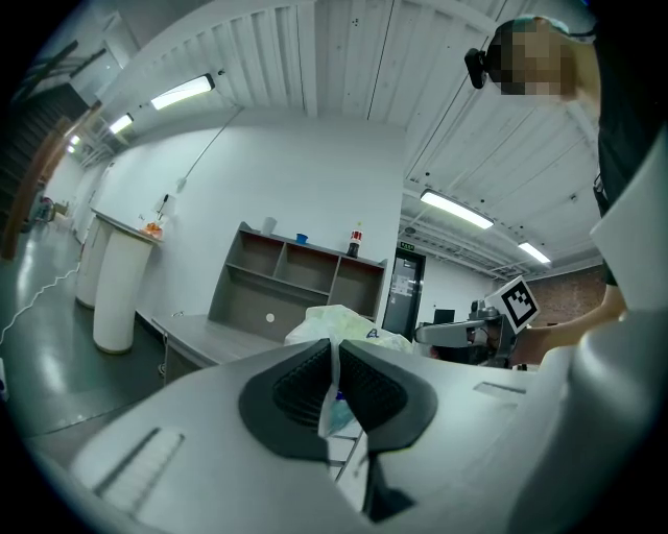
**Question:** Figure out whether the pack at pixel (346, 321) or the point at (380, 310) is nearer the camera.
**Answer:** the pack at pixel (346, 321)

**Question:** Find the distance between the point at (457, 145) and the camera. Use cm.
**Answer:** 125.0 cm

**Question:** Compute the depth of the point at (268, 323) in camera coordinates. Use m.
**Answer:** 0.861 m

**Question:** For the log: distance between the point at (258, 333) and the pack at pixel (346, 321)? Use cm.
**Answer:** 93.5 cm

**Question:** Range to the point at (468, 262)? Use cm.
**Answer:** 344.4 cm

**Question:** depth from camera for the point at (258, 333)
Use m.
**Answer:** 0.844 m

